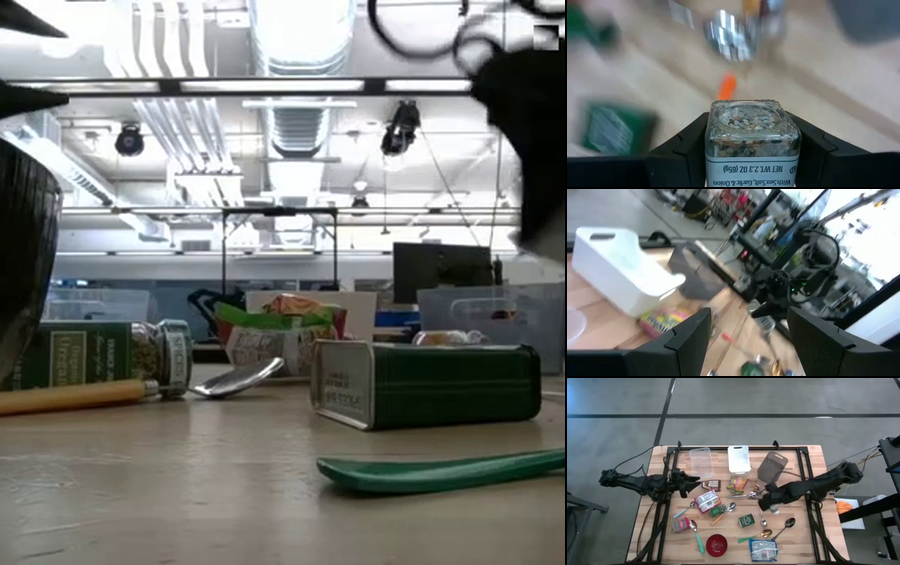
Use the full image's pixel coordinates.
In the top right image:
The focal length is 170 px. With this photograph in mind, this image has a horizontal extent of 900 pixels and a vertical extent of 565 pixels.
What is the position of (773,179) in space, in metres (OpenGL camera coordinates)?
(0.018, -0.037, -0.071)

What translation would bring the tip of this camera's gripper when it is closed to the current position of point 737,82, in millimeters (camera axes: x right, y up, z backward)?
(-5, 30, -92)

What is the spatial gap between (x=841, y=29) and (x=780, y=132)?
0.172 m

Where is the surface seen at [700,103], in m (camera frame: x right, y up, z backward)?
(-0.039, -0.014, -0.209)

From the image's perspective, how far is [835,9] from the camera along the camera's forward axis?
7.19 inches

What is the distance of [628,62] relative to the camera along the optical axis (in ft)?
0.739

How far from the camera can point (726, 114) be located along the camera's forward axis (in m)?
0.087

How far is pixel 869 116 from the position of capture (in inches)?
7.02

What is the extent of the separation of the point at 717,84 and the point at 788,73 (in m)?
0.085

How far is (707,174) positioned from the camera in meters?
0.072

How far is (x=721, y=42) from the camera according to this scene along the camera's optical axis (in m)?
0.200

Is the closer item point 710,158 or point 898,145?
point 710,158

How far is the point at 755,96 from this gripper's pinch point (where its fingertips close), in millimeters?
91

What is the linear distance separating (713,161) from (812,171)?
0.132 ft

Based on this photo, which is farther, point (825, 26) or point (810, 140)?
point (825, 26)

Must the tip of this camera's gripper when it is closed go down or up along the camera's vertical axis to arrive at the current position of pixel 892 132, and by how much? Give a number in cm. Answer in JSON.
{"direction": "down", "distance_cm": 2.3}

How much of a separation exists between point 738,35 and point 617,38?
0.167m

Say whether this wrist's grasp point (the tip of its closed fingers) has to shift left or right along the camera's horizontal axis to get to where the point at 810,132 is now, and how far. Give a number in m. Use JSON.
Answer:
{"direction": "right", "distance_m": 0.024}

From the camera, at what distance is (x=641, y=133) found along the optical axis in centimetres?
18.9

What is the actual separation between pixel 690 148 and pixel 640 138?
0.512 ft

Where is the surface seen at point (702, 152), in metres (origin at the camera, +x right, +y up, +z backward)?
(-0.013, -0.027, -0.075)

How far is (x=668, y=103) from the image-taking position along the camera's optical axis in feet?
0.708

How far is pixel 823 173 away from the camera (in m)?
0.061

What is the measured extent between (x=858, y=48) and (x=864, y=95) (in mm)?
51

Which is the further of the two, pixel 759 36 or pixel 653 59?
pixel 653 59
